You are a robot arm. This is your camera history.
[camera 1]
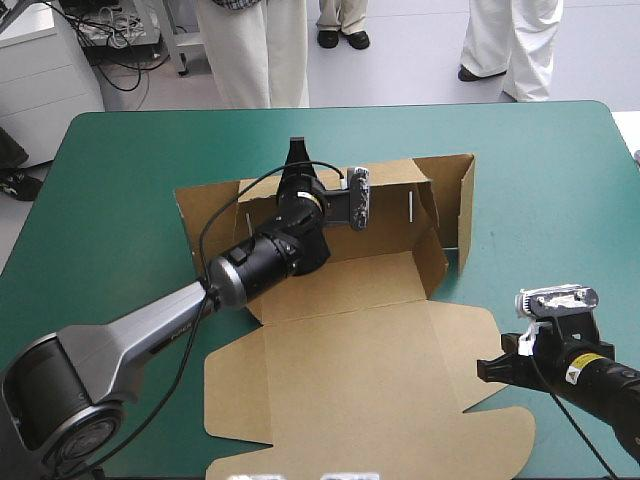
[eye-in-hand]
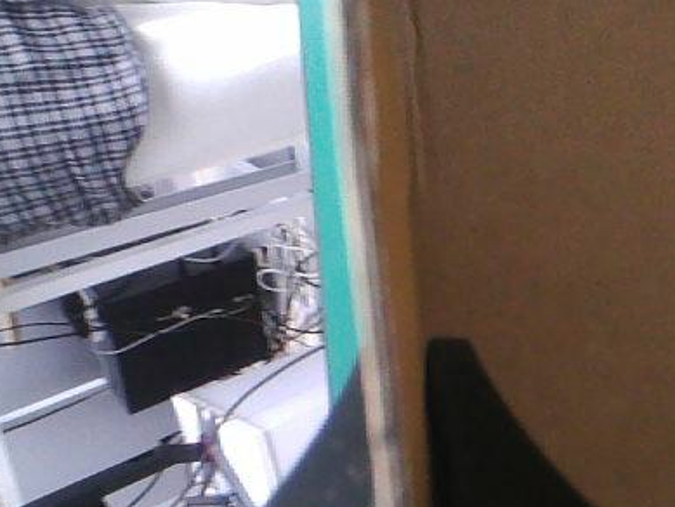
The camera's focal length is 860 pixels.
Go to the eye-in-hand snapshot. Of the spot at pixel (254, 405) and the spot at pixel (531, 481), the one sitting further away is the spot at pixel (254, 405).
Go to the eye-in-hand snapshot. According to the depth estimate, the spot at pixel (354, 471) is 3.4 inches from the camera.
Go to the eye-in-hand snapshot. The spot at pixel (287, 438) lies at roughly 60.9 inches from the camera.
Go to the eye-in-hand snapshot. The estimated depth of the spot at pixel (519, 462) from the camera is 3.4 inches.
